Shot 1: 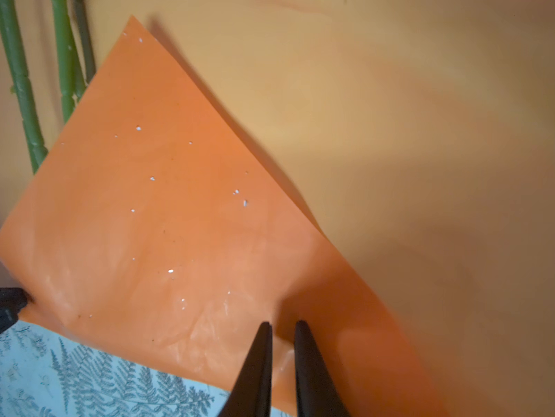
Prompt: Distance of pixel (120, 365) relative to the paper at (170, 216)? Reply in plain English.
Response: My estimate is 11.3cm.

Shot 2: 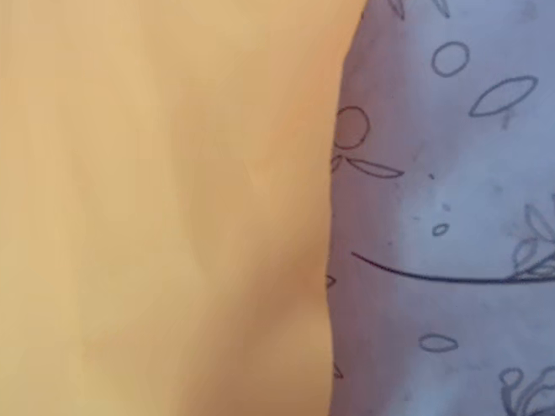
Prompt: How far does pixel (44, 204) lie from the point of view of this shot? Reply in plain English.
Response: About 14.1cm from the camera.

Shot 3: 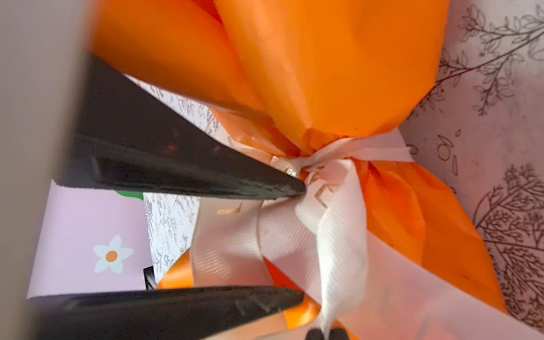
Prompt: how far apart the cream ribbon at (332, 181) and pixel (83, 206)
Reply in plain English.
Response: 69.0cm or so.

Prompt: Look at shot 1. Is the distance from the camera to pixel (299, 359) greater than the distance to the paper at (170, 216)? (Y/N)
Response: N

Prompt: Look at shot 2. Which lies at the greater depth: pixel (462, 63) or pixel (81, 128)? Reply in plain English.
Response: pixel (81, 128)

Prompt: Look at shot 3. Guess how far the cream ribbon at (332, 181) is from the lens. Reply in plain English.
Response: The cream ribbon at (332, 181) sits about 10.9cm away.

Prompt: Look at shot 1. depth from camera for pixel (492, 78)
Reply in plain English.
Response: Roughly 6.3cm from the viewpoint.

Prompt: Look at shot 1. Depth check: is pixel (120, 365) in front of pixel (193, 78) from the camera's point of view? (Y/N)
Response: N

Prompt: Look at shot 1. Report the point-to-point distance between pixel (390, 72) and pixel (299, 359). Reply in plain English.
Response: 9.0cm

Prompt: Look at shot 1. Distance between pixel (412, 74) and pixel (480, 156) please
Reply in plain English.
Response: About 3.1cm.

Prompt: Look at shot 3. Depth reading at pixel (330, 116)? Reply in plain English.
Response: Approximately 10.6cm.

